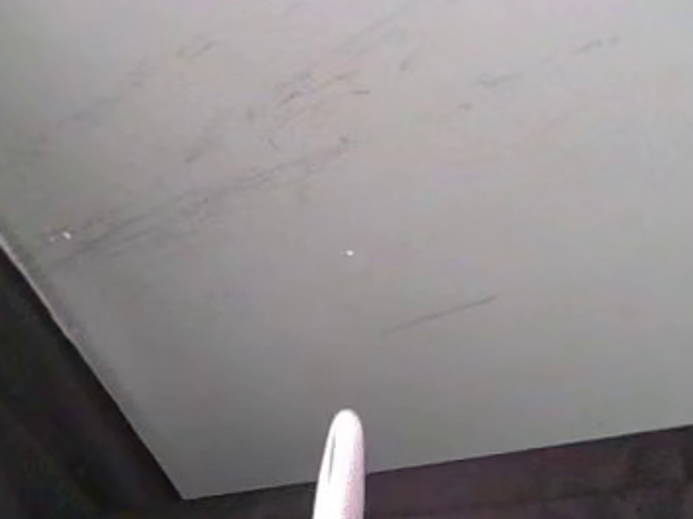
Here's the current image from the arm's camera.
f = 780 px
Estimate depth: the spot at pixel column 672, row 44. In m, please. 0.610 m
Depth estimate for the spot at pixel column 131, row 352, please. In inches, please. 37.7 in
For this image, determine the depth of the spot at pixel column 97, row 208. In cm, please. 86.2 cm
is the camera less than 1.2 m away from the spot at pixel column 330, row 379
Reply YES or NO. YES
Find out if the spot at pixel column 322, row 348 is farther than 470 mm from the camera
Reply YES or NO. YES
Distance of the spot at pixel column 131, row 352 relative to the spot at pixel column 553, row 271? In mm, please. 522 mm
